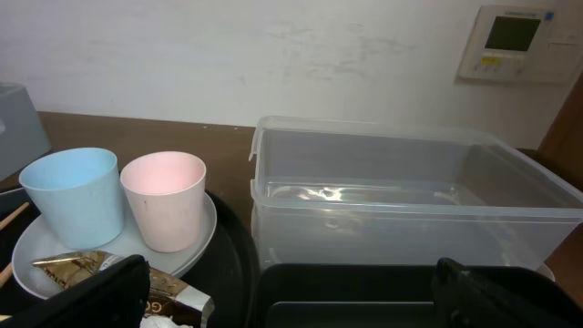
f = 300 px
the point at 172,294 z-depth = 210mm.
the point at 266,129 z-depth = 375mm.
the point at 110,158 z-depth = 299mm.
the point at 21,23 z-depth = 529mm.
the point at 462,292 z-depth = 79mm.
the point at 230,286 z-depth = 279mm.
